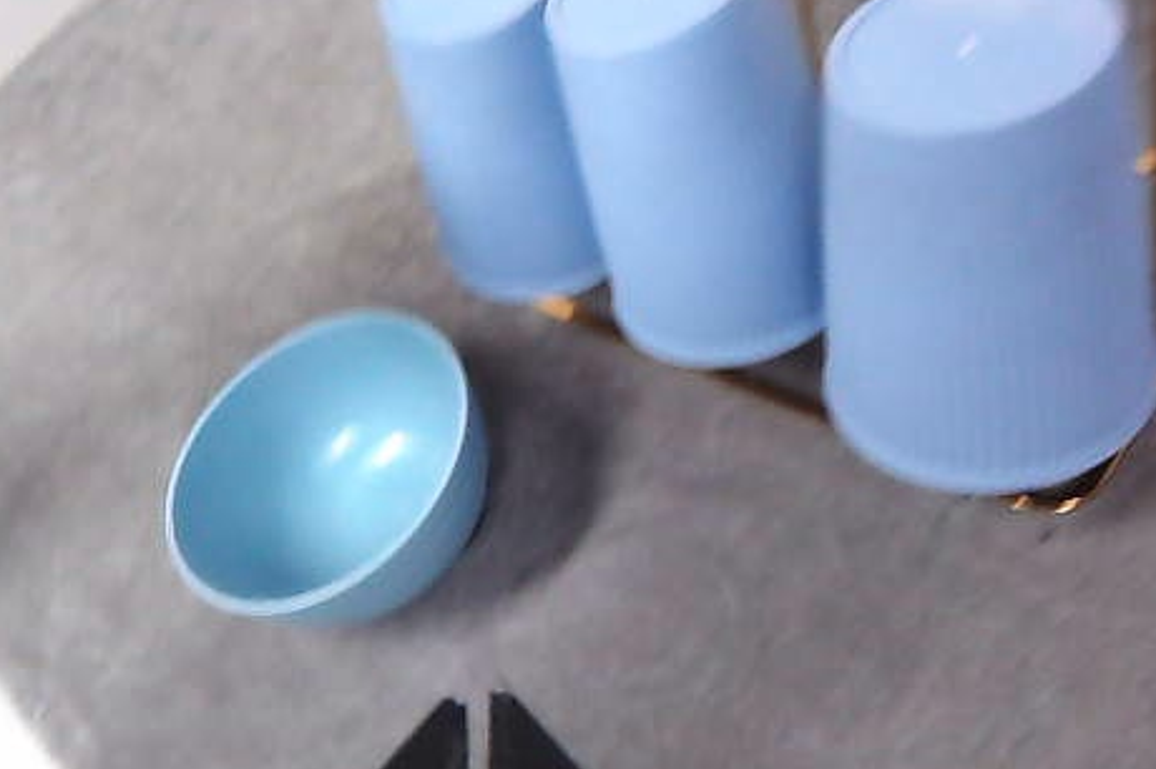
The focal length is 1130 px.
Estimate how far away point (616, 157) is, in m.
0.307
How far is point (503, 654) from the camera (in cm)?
37.7
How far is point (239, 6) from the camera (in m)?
0.721
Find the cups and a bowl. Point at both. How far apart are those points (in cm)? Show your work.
Cups: at (968, 217), depth ≈ 23.6 cm
Bowl: at (327, 468), depth ≈ 43.6 cm
Offset in the image plane ≈ 16.7 cm
Depth offset = 43.6 - 23.6 = 20.0 cm
Total distance = sqrt(offset in the image plane^2 + depth offset^2) = sqrt(16.7^2 + 20.0^2) = 26.1 cm
